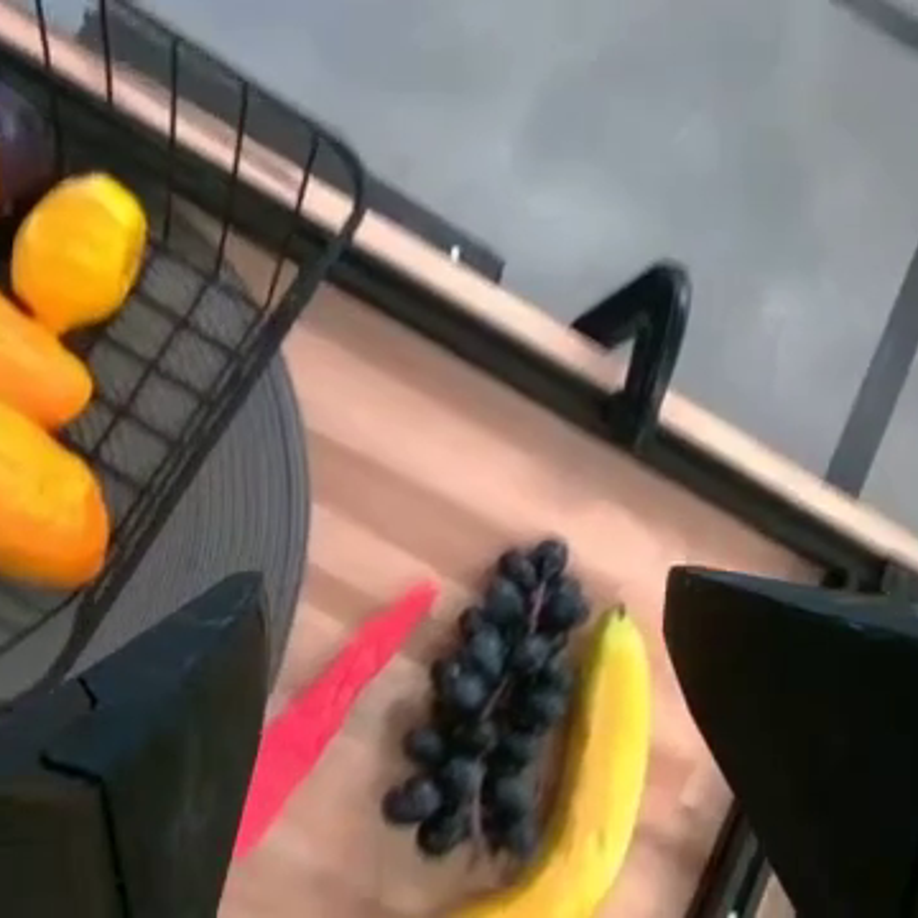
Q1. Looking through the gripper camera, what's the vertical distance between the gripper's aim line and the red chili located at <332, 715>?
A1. Down: 18.0 centimeters.

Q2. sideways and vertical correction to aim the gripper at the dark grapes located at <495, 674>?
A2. Right: 3.3 centimeters / down: 16.4 centimeters.

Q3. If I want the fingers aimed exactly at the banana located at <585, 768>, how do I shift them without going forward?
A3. Right: 7.4 centimeters / down: 20.7 centimeters.

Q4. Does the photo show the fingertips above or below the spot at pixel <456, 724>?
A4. Above.

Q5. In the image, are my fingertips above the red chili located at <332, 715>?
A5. Yes.

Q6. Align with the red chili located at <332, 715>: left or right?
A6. Left.

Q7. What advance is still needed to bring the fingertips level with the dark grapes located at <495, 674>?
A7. 21.7 centimeters.

